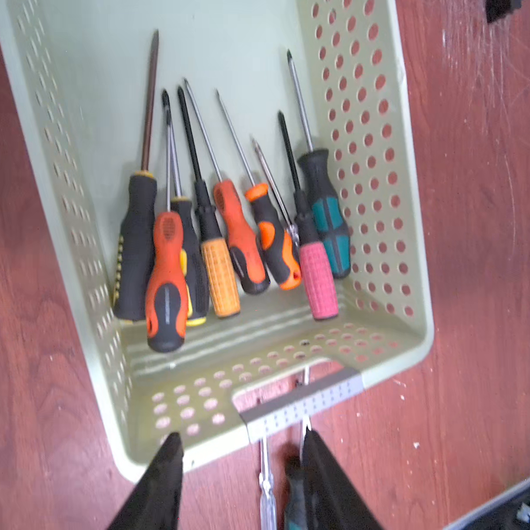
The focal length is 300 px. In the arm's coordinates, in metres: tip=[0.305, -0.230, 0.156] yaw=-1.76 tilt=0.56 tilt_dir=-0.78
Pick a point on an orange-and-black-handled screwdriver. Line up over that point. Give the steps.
Orange-and-black-handled screwdriver: pixel (168, 299)
Going straight down, the gripper lands at: (180, 342)
Error right in the image ≈ -0.013 m
Error up in the image ≈ 0.035 m
Image right, in the arm's axes = (cos(yaw), sin(yaw)) = (cos(-1.76), sin(-1.76)) = (-0.188, -0.982)
Image up, in the arm's axes = (-sin(yaw), cos(yaw)) = (0.982, -0.188)
Move = error right × image right + error up × image up = -0.013 × (-0.188, -0.982) + 0.035 × (0.982, -0.188) = (0.037, 0.006) m
New position = tip + move = (0.305, -0.230) + (0.037, 0.006) = (0.342, -0.224) m
Length of the move = √(0.037² + 0.006²) = 0.037 m
Lined up to begin with (within 0.02 m)? 0.037 ≥ 0.02, so no
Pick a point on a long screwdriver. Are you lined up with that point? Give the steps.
Long screwdriver: pixel (329, 221)
Going straight down, the gripper lands at: (180, 342)
Error right in the image ≈ 0.114 m
Error up in the image ≈ 0.088 m
Image right, in the arm's axes = (cos(yaw), sin(yaw)) = (cos(-1.76), sin(-1.76)) = (-0.188, -0.982)
Image up, in the arm's axes = (-sin(yaw), cos(yaw)) = (0.982, -0.188)
Move = error right × image right + error up × image up = 0.114 × (-0.188, -0.982) + 0.088 × (0.982, -0.188) = (0.065, -0.128) m
New position = tip + move = (0.305, -0.230) + (0.065, -0.128) = (0.370, -0.358) m
Length of the move = √(0.065² + (-0.128)²) = 0.144 m
Lined up (within 0.02 m)? 0.144 ≥ 0.02, so no
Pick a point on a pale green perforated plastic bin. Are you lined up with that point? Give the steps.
Pale green perforated plastic bin: pixel (73, 47)
Going straight down, the gripper lands at: (180, 342)
Error right in the image ≈ -0.070 m
Error up in the image ≈ 0.190 m
Image right, in the arm's axes = (cos(yaw), sin(yaw)) = (cos(-1.76), sin(-1.76)) = (-0.188, -0.982)
Image up, in the arm's axes = (-sin(yaw), cos(yaw)) = (0.982, -0.188)
Move = error right × image right + error up × image up = -0.070 × (-0.188, -0.982) + 0.190 × (0.982, -0.188) = (0.200, 0.033) m
New position = tip + move = (0.305, -0.230) + (0.200, 0.033) = (0.505, -0.197) m
Length of the move = √(0.200² + 0.033²) = 0.203 m
Lined up (within 0.02 m)? 0.203 ≥ 0.02, so no
